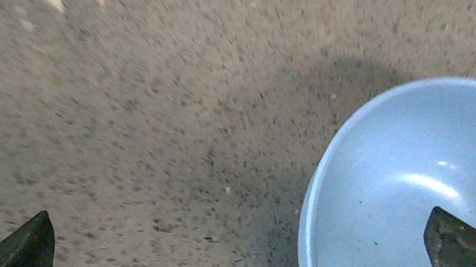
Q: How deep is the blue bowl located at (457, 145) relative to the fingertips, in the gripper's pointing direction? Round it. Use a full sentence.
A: For the fingertips to be even with the blue bowl, the arm must advance 9 cm.
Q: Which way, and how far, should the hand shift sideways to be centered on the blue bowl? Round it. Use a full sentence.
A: The side offset from the fingertips to the blue bowl works out to 11 cm right.
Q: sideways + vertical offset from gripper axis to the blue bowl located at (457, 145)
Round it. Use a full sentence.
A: In the gripper frame, pointing the fingers straight at the blue bowl located at (457, 145) calls for a shift of 11 cm right and 4 cm down.
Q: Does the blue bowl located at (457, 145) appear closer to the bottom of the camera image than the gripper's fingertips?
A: No.
